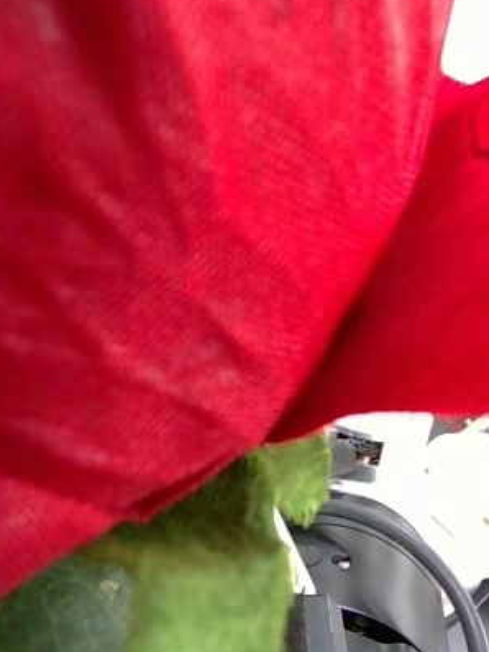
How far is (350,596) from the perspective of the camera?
7.89 inches

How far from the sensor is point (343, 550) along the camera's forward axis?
0.22m

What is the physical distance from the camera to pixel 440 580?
22.6cm

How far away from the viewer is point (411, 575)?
21.9cm

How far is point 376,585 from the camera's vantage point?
207 millimetres

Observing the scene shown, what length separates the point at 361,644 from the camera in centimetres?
18.8

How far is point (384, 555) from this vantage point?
0.22 meters

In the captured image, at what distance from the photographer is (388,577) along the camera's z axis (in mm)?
212
